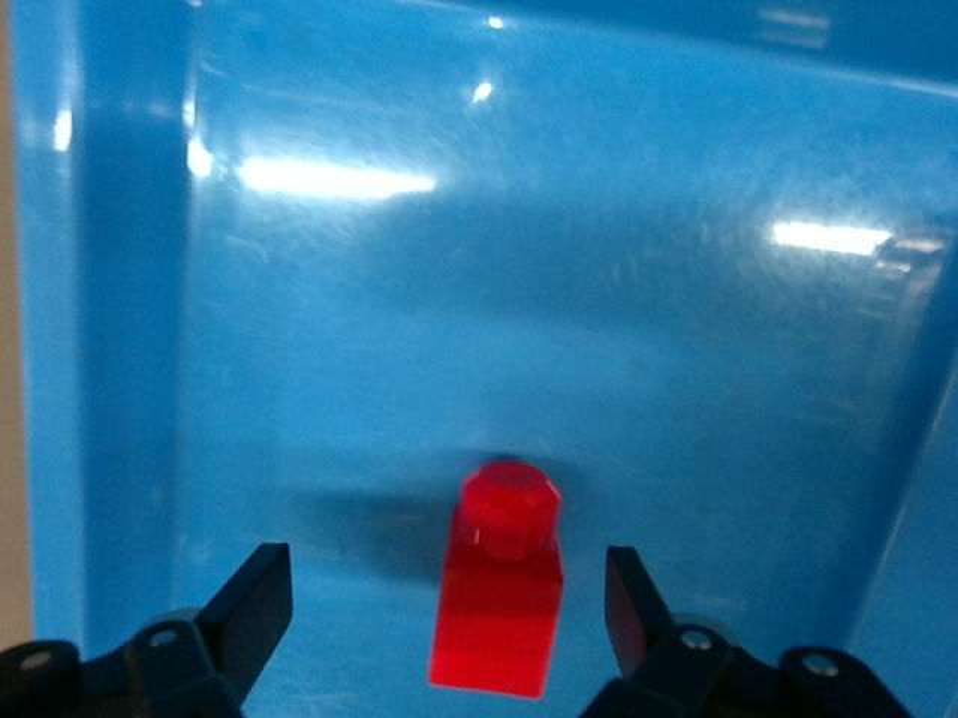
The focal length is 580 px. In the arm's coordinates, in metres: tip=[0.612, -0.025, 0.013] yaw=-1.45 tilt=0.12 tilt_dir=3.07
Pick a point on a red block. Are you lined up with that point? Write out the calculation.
Red block: pixel (500, 597)
Going straight down, the gripper lands at: (447, 584)
Error right in the picture ~ 0.015 m
Error up in the picture ~ 0.009 m (as if seen from straight overhead; perspective puts the point's pixel below the landing spot)
Picture right, in the arm's axes = (cos(yaw), sin(yaw)) = (cos(-1.45), sin(-1.45)) = (0.121, -0.993)
Picture up, in the arm's axes = (-sin(yaw), cos(yaw)) = (0.993, 0.121)
Move = error right * picture right + error up * picture up = 0.015 * (0.121, -0.993) + 0.009 * (0.993, 0.121) = (0.011, -0.014) m
Target = tip + move = (0.612, -0.025) + (0.011, -0.014) = (0.623, -0.039) m
Length of the move = sqrt(0.011**2 + (-0.014)**2) = 0.018 m
Lined up (within 0.02 m)? 0.018 < 0.02, so yes
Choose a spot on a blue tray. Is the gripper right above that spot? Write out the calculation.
Blue tray: pixel (354, 250)
Going straight down, the gripper lands at: (447, 584)
Error right in the picture ~ -0.024 m
Error up in the picture ~ 0.094 m
Picture right, in the arm's axes = (cos(yaw), sin(yaw)) = (cos(-1.45), sin(-1.45)) = (0.121, -0.993)
Picture up, in the arm's axes = (-sin(yaw), cos(yaw)) = (0.993, 0.121)
Move = error right * picture right + error up * picture up = -0.024 * (0.121, -0.993) + 0.094 * (0.993, 0.121) = (0.090, 0.035) m
Target = tip + move = (0.612, -0.025) + (0.090, 0.035) = (0.702, 0.010) m
Length of the move = sqrt(0.090**2 + 0.035**2) = 0.097 m
Lined up (within 0.02 m)? 0.097 >= 0.02, so no
